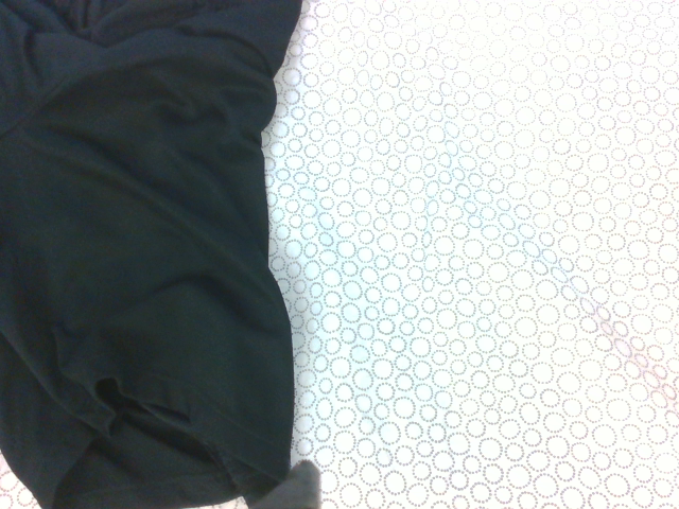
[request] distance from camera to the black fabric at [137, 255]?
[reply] 54.1 cm
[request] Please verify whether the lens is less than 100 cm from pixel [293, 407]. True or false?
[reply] True
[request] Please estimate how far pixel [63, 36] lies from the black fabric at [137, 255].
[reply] 20.7 cm
